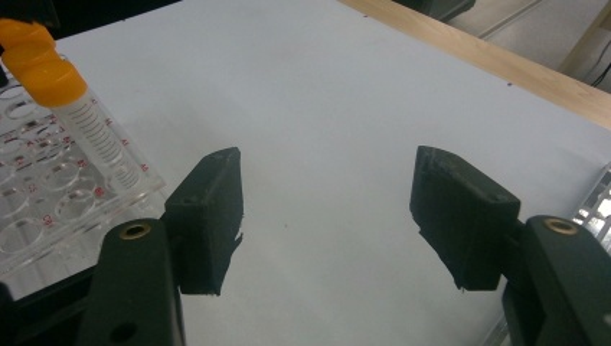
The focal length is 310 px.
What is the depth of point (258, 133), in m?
0.282
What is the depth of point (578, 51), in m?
1.236
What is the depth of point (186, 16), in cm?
41.0
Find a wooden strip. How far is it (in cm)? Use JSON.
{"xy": [554, 87], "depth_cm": 35.9}
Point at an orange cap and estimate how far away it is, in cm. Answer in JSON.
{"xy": [54, 82], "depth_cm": 14.3}
